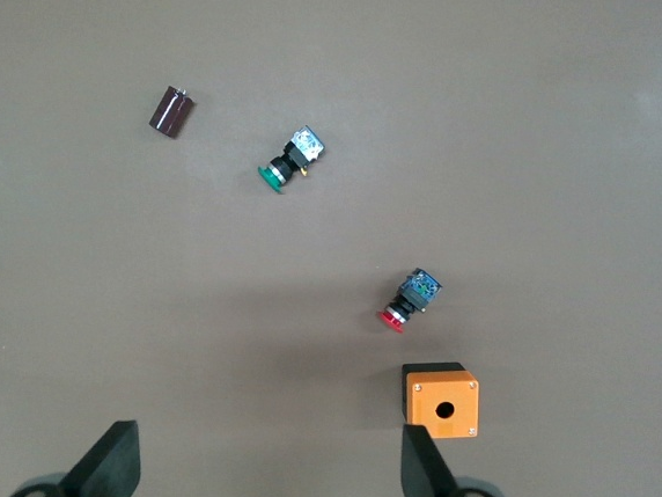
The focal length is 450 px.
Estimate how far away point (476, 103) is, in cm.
53.1
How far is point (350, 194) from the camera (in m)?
0.55
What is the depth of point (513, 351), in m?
0.58
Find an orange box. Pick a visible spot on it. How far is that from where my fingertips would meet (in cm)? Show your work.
Where the fingertips would meet: at (274, 433), depth: about 16.4 cm
Orange box: at (441, 390), depth: about 52.1 cm
Forward = object depth - fingertip depth = 52.1 - 16.4 = 35.7 cm
Right of the fingertips: about 17.1 cm
Down from the fingertips: about 8.1 cm
Distance = sqrt(forward^2 + right^2 + down^2) = sqrt(35.7^2 + 17.1^2 + 8.1^2) = 40.4 cm
